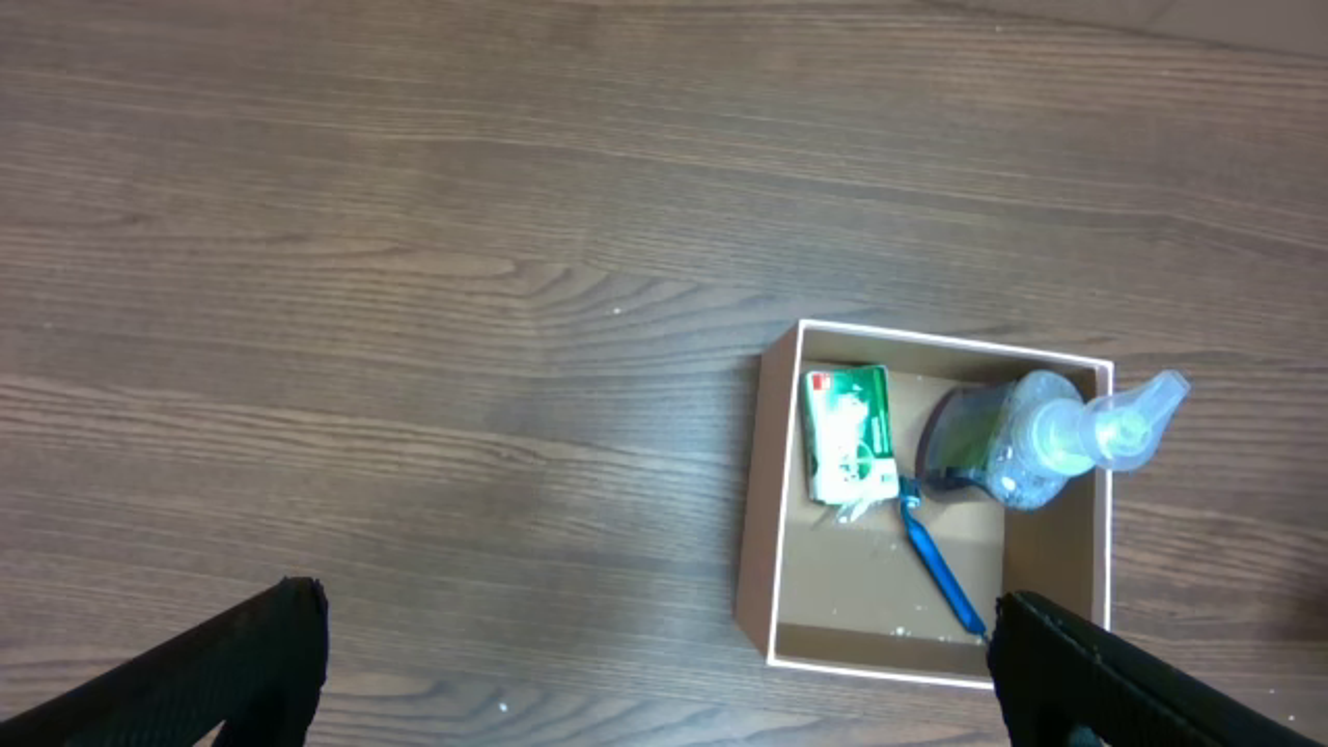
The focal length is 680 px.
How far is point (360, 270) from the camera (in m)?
0.466
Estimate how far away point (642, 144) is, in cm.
49.4
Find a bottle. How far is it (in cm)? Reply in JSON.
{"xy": [1017, 436], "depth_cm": 36.3}
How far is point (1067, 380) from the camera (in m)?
0.376
